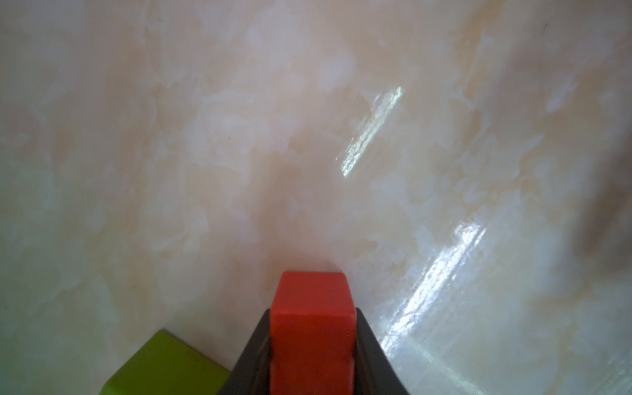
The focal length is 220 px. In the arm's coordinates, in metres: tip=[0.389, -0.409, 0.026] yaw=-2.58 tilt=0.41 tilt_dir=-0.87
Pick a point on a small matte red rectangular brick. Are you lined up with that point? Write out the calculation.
Small matte red rectangular brick: at (311, 321)
Where the gripper would land: (312, 318)
Error right in the picture ≈ 0.001 m
Error up in the picture ≈ 0.013 m
Picture right, in the arm's axes = (cos(yaw), sin(yaw)) = (cos(-2.58), sin(-2.58)) = (-0.846, -0.533)
Picture up, in the arm's axes = (-sin(yaw), cos(yaw)) = (0.533, -0.846)
Move = error right · picture right + error up · picture up = 0.001 · (-0.846, -0.533) + 0.013 · (0.533, -0.846) = (0.006, -0.012) m
New position = tip + move = (0.389, -0.409) + (0.006, -0.012) = (0.395, -0.421) m
Length of the move = √(0.006² + (-0.012)²) = 0.013 m
Lined up (within 0.02 m)? 0.013 < 0.02, so yes
